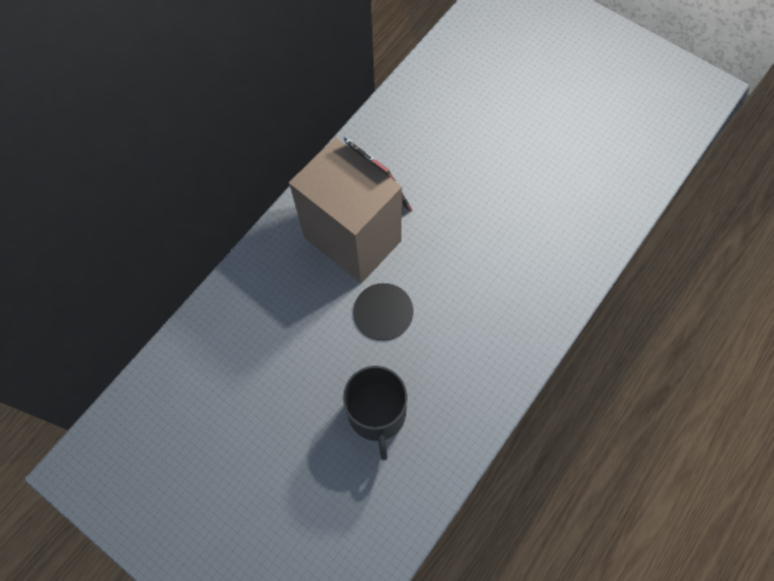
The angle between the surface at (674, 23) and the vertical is 0°.
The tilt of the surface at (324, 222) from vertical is 0°.
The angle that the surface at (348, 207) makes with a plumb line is 90°.
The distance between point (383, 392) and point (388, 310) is 13.4 cm.
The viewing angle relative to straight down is 21°.
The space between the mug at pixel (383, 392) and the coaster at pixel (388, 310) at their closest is 6.8 cm.
